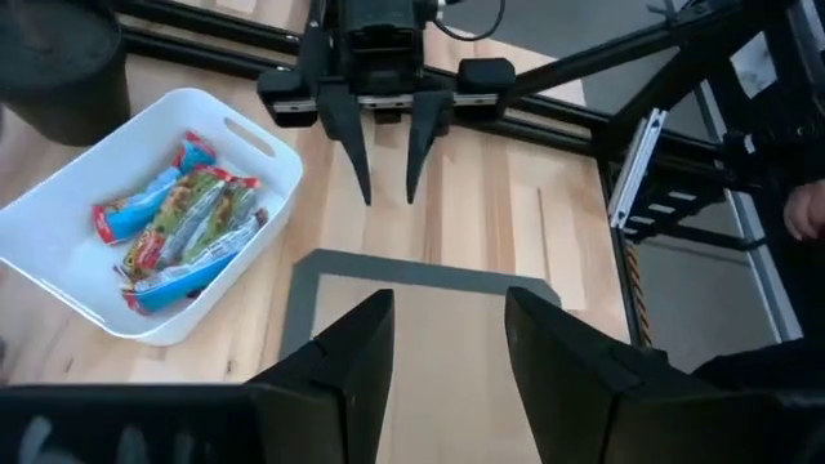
Q1. Camera view: the white tray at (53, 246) left or right of the gripper?
(A) left (B) right
A1. (A)

Q2. How far forward until the jaws are level with the white tray?
(A) 4.6 inches (B) 1.4 inches (C) 2.6 inches (D) 8.4 inches
A2. (D)

